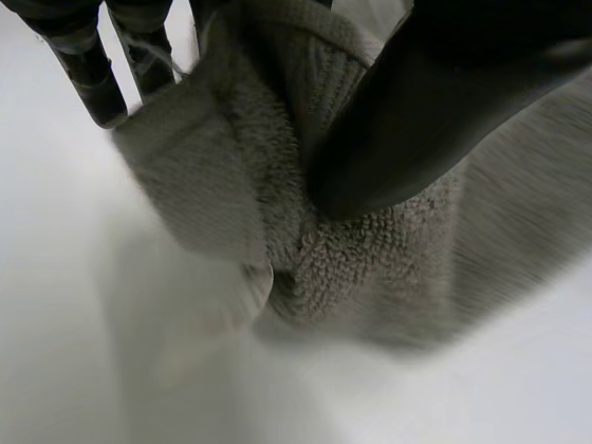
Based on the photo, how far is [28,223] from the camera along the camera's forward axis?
0.345m

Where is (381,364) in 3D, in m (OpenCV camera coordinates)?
(0.061, 0.102, 0.295)

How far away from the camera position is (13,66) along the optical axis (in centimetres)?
45.0

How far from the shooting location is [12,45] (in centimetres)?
47.1

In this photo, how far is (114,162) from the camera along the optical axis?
380 mm

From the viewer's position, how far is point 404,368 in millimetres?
294

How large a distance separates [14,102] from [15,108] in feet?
0.035

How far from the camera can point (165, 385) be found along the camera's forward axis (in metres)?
0.286

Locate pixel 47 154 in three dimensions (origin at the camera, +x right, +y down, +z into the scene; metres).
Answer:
(-0.234, -0.063, 0.384)

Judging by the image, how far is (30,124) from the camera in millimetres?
404

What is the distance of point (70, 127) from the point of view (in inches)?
15.84

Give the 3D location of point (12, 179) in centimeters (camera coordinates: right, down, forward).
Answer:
(-25.8, -3.9, 36.9)

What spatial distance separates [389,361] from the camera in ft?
0.972
